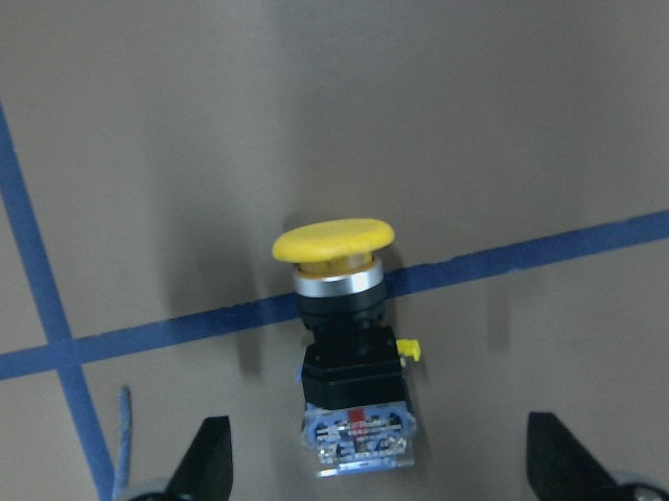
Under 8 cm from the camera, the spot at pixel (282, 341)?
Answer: no
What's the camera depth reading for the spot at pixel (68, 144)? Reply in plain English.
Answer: Its depth is about 17.0 cm.
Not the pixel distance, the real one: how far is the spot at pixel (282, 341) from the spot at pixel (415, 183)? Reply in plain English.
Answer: I'd say 7.6 cm.
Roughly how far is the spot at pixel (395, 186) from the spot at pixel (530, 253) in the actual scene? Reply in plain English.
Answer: Estimated: 5.4 cm.
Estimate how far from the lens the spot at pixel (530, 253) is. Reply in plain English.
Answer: Somewhere near 17.4 cm.
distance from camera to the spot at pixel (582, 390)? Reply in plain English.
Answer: The camera is 18.2 cm from the spot at pixel (582, 390).
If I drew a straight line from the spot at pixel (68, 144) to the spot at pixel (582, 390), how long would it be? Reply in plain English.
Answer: Around 20.7 cm.
